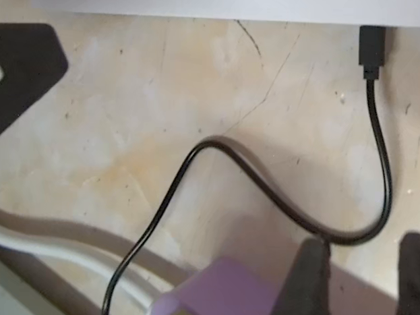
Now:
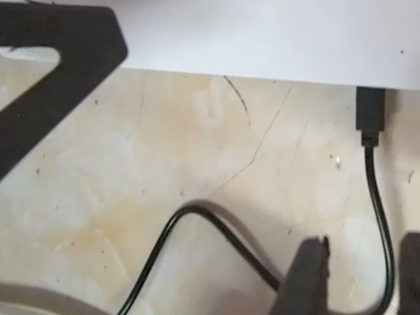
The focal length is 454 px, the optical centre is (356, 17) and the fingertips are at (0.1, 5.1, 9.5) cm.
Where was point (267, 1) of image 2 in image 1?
out of view
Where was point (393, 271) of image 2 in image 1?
[391, 194]
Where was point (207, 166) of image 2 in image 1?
[224, 105]
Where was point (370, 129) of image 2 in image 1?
[371, 64]
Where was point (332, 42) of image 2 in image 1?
out of view
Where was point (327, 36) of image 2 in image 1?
out of view
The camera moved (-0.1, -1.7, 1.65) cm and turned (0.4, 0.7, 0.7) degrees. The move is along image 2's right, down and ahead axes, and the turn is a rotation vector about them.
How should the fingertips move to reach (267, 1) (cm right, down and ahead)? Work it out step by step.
Same point in image 1: out of view, so can't triangulate
Estimated depth ≈ 15.7 cm
Right of the camera = (x − centre x) × depth / focal length = (267 − 356) × 15.7 / 454 = -3.1 cm
Down from the camera = (y − centre y) × depth / focal length = (1 − 17) × 15.7 / 454 = -0.6 cm
From the fingertips = (right, down, depth) − fingertips = (-3.1, -0.6, 15.7) − (0.1, 5.1, 9.5) = (-3.2, -5.7, 6.2) cm
Between the fingers? no
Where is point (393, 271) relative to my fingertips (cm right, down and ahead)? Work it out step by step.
Same point in image 1: (391, 194)
Lens distortion: small
Without the rotation = (391, 194) rotated by (-0.4, -0.7, -0.7) degrees = (388, 197)
Shift in y = 197 − 271 = -74 px
Pixels from centre = 197 − 17 = 180 px
Depth = (focal length × move down − pixels from centre × move ahead) / shift = (454 × (-1.7) − 180 × 1.65) / (-74) = (-771.8 − 297) / (-74) = -1068.8 / (-74) = 14.4 cm
Right of the camera ≈ 1.2 cm
Down from the camera ≈ 7.5 cm
From the fingertips = (right, down, depth) − fingertips = (1.2, 7.5, 14.4) − (0.1, 5.1, 9.5) = (1.1, 2.4, 4.9) cm
Between the fingers? no
